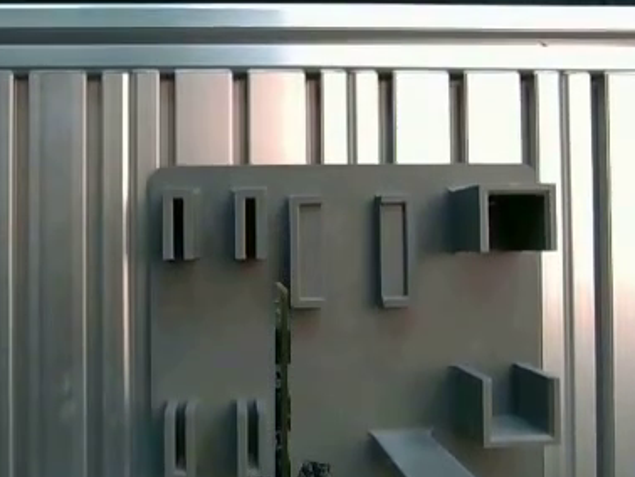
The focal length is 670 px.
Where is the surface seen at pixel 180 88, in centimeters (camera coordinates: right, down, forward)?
(-7.4, -8.1, 35.2)

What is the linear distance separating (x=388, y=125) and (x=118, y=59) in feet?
0.496

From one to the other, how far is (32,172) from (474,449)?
0.279m

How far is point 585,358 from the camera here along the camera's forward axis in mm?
379

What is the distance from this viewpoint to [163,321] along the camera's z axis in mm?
344

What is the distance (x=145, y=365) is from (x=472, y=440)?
0.179 m

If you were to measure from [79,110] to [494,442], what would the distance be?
268 millimetres

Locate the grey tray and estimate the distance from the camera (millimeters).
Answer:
(375,372), 359 millimeters

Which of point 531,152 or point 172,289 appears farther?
point 531,152

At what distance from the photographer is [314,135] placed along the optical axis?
1.198 ft

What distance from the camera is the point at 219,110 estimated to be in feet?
1.163

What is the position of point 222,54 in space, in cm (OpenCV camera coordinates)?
(-5.1, -9.9, 35.5)

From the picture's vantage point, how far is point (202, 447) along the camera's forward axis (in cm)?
34.6

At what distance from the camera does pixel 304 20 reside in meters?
0.360

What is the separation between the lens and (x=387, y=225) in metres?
0.352

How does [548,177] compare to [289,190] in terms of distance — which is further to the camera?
[548,177]

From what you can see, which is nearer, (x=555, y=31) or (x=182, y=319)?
(x=182, y=319)

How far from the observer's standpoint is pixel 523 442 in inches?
12.93
